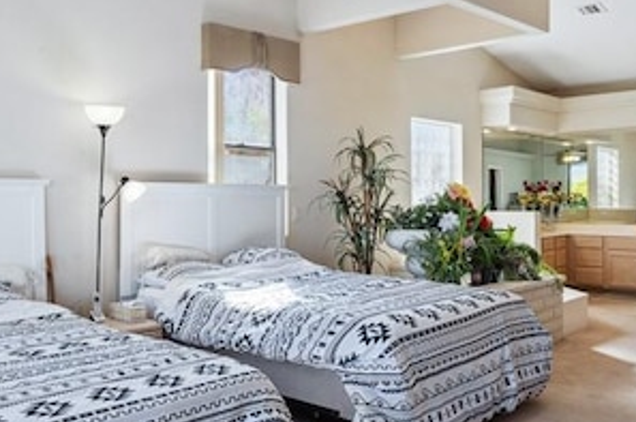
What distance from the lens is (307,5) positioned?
5517mm

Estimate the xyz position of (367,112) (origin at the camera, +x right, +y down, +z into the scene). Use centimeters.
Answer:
(43, -92, 636)

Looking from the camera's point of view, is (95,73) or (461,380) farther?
(95,73)

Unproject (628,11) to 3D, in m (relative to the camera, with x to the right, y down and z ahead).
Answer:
(2.93, -1.91, 6.80)

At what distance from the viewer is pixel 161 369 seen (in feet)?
7.64

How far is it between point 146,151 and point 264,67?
1.19 metres

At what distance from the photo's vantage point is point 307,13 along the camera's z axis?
552 centimetres

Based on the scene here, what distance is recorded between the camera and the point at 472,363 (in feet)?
11.6

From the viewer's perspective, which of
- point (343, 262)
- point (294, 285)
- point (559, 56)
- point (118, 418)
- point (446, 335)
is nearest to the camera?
point (118, 418)

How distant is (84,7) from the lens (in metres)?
4.16

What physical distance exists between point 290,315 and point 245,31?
8.13 ft

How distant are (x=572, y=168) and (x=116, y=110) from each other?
704 cm

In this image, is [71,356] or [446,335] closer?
[71,356]

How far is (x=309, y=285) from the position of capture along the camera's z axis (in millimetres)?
4138

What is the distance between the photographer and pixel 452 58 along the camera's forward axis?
24.6ft

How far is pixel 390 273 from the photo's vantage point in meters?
6.28

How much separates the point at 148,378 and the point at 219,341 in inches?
56.3

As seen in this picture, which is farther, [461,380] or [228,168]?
[228,168]

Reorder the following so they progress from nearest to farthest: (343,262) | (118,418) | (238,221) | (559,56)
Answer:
1. (118,418)
2. (238,221)
3. (343,262)
4. (559,56)

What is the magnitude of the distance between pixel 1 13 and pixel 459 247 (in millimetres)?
3642

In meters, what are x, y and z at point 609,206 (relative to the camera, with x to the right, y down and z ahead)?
(3.74, -0.07, 9.33)

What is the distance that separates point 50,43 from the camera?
400 centimetres

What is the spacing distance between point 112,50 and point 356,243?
105 inches
